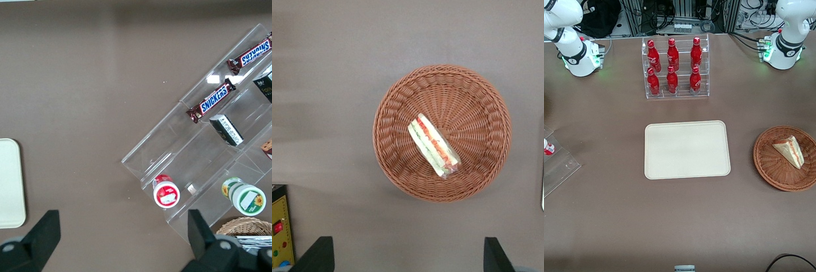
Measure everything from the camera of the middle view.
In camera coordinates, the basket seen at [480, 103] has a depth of 563 millimetres.
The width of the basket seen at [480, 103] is 292 millimetres.
